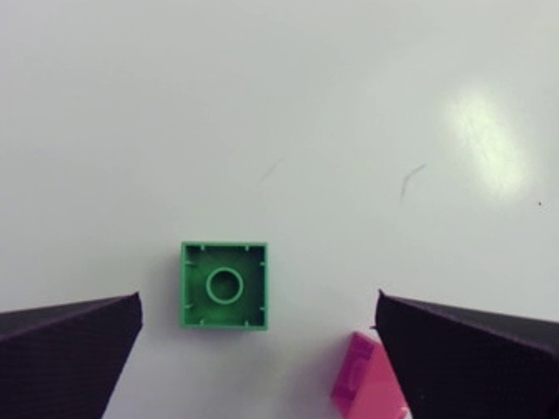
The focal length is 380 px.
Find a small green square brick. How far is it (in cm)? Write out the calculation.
Pixel: (223, 266)
Edge pixels: (180, 285), (267, 285)
Size in pixels = 267 - 180 = 87 px
Actual size ≈ 3.1 cm
Distance from the camera = focal length · actual size / size in pixels = 380 · 3.1 / 87 = 13.5 cm
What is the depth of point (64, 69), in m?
0.174
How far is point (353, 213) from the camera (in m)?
0.158
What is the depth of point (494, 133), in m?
0.164
